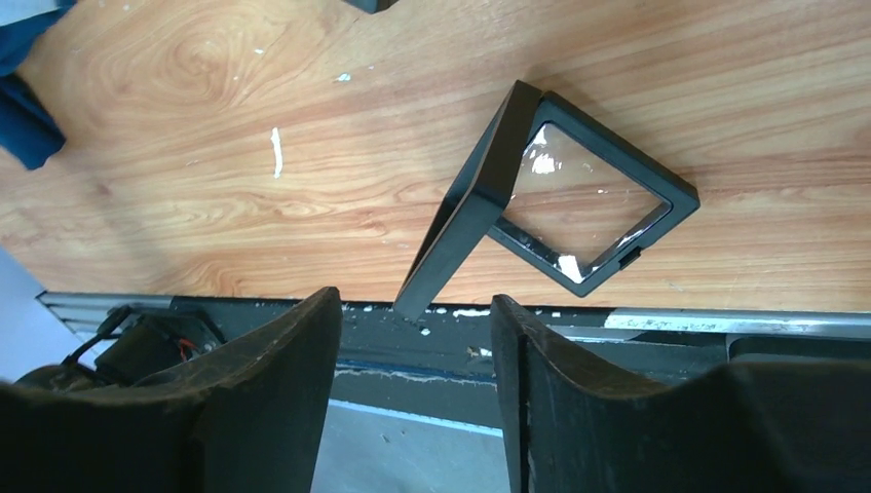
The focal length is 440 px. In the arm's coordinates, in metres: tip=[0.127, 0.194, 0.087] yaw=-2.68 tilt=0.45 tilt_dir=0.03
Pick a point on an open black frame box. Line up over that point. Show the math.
Open black frame box: at (560, 200)
Where the gripper would land: (415, 294)
Offset right in the image ≈ 0.034 m
Offset up in the image ≈ 0.001 m
Image right, in the arm's axes = (cos(yaw), sin(yaw)) = (cos(-2.68), sin(-2.68)) = (-0.895, -0.445)
Image up, in the arm's axes = (-sin(yaw), cos(yaw)) = (0.445, -0.895)
Move = offset right × image right + offset up × image up = 0.034 × (-0.895, -0.445) + 0.001 × (0.445, -0.895) = (-0.030, -0.016) m
New position = tip + move = (0.127, 0.194) + (-0.030, -0.016) = (0.097, 0.178) m
Distance to move = √((-0.030)² + (-0.016)²) = 0.034 m
Lined up before the move (within 0.02 m)? 0.034 ≥ 0.02, so no
